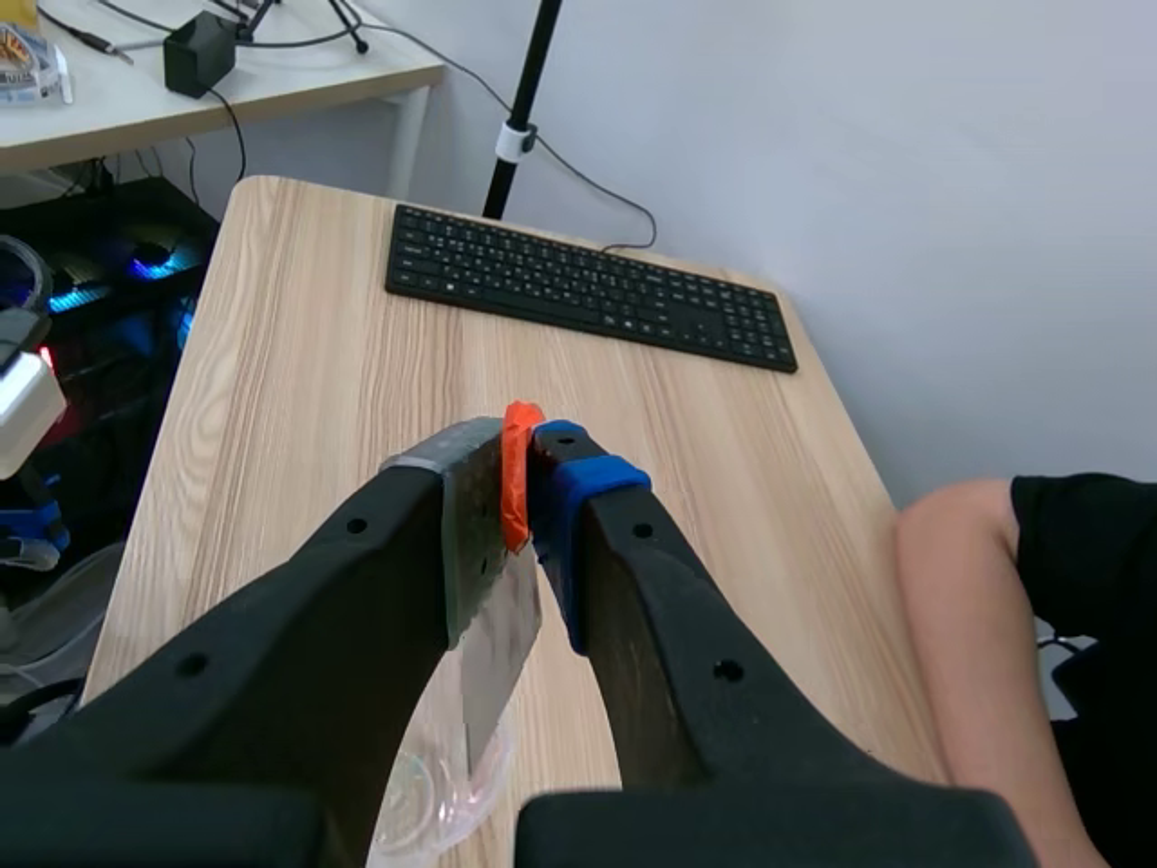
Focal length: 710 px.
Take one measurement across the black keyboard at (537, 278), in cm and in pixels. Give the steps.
Real size ~ 40.8 cm
Opposite edges: (391, 247), (787, 331)
Size in pixels = sqrt((787 - 391)**2 + (331 - 247)**2) = 405 px
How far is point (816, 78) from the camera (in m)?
0.697
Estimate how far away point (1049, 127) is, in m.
0.614
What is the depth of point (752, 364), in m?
0.711
